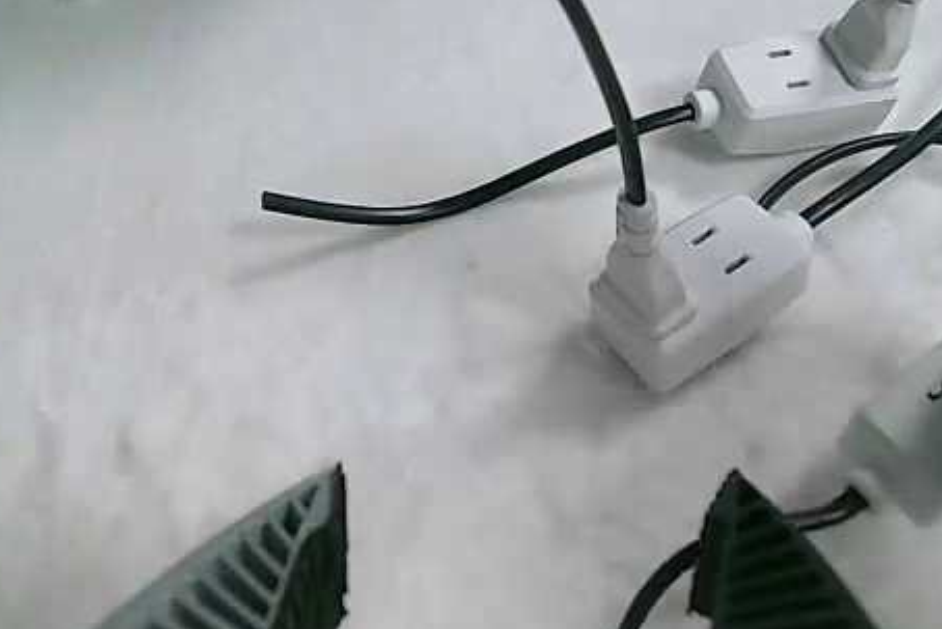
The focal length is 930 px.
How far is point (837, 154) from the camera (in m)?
0.260
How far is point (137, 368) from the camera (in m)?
0.252
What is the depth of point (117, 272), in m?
0.270
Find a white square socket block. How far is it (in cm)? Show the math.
Location: (785, 94)
Edges: (788, 35), (808, 147)
Span in pixels = sqrt((808 - 788)^2 + (147 - 35)^2) = 114 px
Physical span: about 3.2 cm
Distance from the camera = focal length * physical span / span in pixels = 930 * 3.2 / 114 = 26.1 cm
